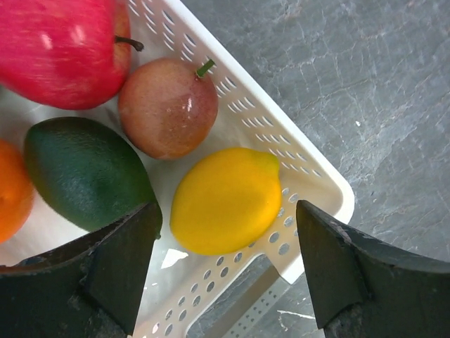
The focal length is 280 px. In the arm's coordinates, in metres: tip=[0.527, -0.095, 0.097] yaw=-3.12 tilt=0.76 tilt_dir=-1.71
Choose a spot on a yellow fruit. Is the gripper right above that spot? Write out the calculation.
Yellow fruit: at (227, 200)
Spot straight below the gripper: (221, 197)
Offset right in the picture ≈ 0.004 m
Offset up in the picture ≈ -0.002 m
Picture right, in the arm's axes = (cos(yaw), sin(yaw)) = (cos(-3.12), sin(-3.12)) = (-1.000, -0.022)
Picture up, in the arm's axes = (-sin(yaw), cos(yaw)) = (0.022, -1.000)
Move = offset right × picture right + offset up × picture up = 0.004 × (-1.000, -0.022) + (-0.002) × (0.022, -1.000) = (-0.004, 0.002) m
Goal = tip + move = (0.527, -0.095) + (-0.004, 0.002) = (0.523, -0.093) m
Length of the move = √((-0.004)² + 0.002²) = 0.004 m
Lined up (within 0.02 m)? 0.004 < 0.02, so yes
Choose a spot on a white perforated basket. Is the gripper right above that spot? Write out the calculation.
White perforated basket: at (180, 290)
Spot straight below the gripper: (221, 197)
Offset right in the picture ≈ -0.028 m
Offset up in the picture ≈ -0.092 m
Picture right, in the arm's axes = (cos(yaw), sin(yaw)) = (cos(-3.12), sin(-3.12)) = (-1.000, -0.022)
Picture up, in the arm's axes = (-sin(yaw), cos(yaw)) = (0.022, -1.000)
Move = offset right × picture right + offset up × picture up = -0.028 × (-1.000, -0.022) + (-0.092) × (0.022, -1.000) = (0.026, 0.093) m
Goal = tip + move = (0.527, -0.095) + (0.026, 0.093) = (0.553, -0.002) m
Length of the move = √(0.026² + 0.093²) = 0.097 m
Lined up (within 0.02 m)? 0.097 ≥ 0.02, so no
